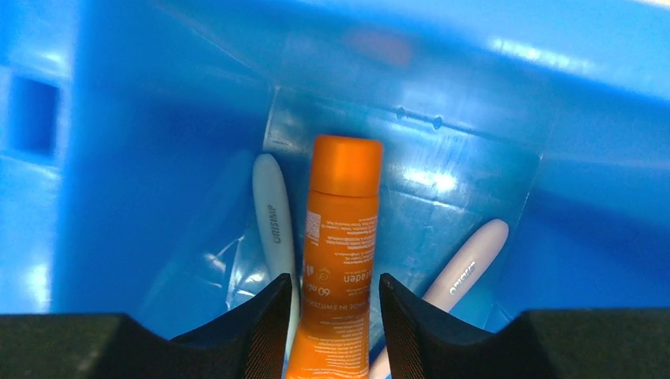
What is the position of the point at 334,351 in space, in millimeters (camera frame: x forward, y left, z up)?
(147, 3, -68)

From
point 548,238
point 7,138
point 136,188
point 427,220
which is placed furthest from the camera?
point 427,220

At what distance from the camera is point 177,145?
8.4cm

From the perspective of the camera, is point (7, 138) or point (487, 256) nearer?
point (7, 138)

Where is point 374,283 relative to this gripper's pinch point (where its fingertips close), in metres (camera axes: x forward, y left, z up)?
(0.023, -0.019, -0.008)

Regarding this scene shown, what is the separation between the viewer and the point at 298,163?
6.29 inches

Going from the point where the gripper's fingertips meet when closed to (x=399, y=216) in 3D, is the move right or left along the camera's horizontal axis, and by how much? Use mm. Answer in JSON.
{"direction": "right", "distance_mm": 30}

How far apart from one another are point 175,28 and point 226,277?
12.0 centimetres

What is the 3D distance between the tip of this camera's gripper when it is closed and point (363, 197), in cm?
3.8

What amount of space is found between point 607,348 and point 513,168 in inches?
5.48

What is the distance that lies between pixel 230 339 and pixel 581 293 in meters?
0.113

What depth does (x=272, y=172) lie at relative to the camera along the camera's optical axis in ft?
0.499

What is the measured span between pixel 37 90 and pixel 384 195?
5.10 inches

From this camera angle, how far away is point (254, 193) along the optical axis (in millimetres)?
155

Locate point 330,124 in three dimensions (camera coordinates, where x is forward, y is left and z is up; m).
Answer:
(0.156, 0.005, 0.031)

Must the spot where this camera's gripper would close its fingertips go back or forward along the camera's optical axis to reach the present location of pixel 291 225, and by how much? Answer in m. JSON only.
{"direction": "forward", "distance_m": 0.018}

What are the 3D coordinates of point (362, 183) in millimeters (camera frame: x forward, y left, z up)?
(133, -8, 4)

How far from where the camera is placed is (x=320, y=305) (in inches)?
5.56

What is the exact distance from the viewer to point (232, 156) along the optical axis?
12.5 cm

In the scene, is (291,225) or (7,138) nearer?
(7,138)

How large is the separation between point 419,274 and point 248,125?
0.105m

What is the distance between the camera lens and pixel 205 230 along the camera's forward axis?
11.9 centimetres

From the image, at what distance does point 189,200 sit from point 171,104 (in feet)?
0.110

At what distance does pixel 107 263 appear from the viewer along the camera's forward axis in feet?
0.225

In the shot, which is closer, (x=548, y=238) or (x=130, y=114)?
(x=130, y=114)

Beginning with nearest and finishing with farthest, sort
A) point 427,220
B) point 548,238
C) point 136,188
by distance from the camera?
point 136,188
point 548,238
point 427,220

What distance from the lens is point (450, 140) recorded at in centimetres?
15.5
